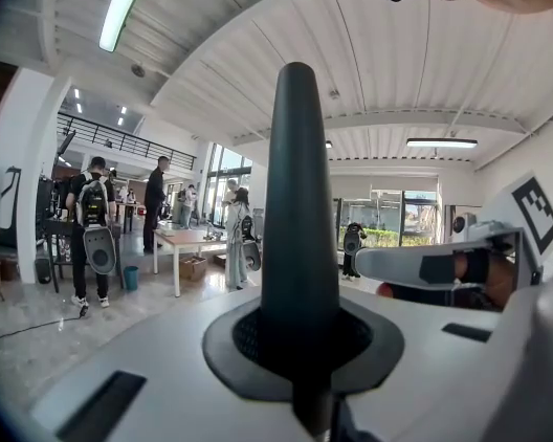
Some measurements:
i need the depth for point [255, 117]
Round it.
Around 251 centimetres.

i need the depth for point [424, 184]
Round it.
Around 294 centimetres.

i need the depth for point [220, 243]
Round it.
Around 252 centimetres.

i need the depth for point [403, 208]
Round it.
Around 332 centimetres.

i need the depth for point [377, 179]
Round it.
Around 362 centimetres.

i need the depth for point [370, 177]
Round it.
Around 372 centimetres.

